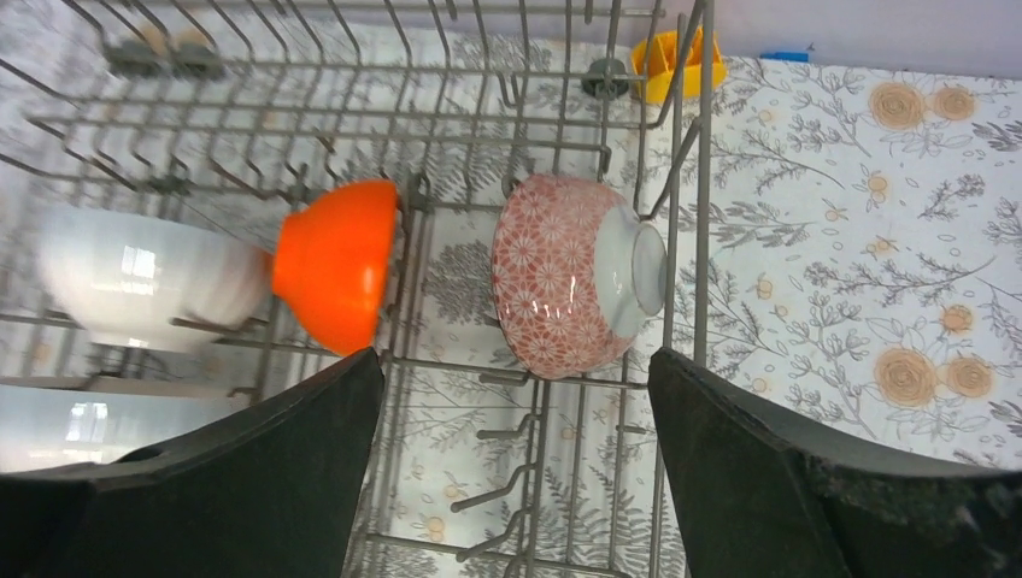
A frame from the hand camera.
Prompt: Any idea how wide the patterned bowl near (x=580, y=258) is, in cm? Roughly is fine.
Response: 9cm

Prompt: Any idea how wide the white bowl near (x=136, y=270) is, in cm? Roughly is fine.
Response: 7cm

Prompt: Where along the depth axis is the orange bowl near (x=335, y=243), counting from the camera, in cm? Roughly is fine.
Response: 28cm

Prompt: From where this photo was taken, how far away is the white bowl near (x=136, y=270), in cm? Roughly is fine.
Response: 26cm

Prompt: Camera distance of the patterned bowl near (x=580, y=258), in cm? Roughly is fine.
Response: 25cm

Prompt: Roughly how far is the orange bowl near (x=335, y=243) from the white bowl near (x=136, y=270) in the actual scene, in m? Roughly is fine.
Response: 0.10m

